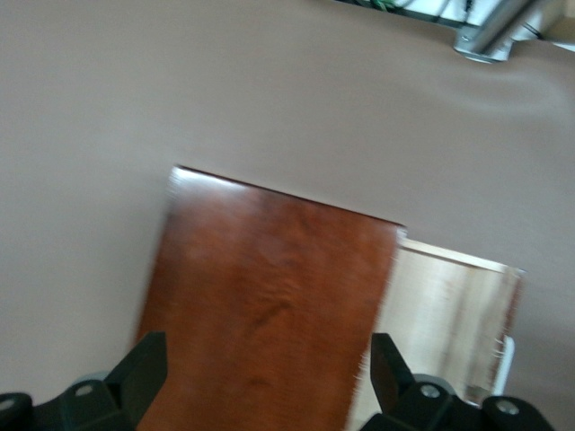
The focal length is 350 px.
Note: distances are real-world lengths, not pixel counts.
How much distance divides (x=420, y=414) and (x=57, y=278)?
0.704 meters

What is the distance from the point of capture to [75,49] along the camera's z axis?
62.8cm

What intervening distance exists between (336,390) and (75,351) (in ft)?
1.667

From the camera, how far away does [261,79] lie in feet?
1.952

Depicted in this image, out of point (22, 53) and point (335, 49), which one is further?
point (22, 53)

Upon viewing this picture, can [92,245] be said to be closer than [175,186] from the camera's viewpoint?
No

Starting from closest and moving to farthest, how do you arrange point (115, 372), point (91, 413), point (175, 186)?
point (91, 413) → point (115, 372) → point (175, 186)

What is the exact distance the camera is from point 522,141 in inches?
21.88

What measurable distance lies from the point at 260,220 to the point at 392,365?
0.892 ft

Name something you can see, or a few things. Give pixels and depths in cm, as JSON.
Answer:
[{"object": "drawer", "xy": [445, 314], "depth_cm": 44.8}, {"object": "box", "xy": [270, 297], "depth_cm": 37.7}]

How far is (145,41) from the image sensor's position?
615 millimetres

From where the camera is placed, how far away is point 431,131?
56.8cm

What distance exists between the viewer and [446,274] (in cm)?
44.9

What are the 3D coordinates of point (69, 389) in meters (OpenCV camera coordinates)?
(-0.069, 0.053, 0.108)

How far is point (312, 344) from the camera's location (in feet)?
1.223

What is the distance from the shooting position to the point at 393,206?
57.3 centimetres

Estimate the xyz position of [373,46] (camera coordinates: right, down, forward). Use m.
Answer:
(0.139, -0.289, 0.578)

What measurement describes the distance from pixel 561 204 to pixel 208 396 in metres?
0.592
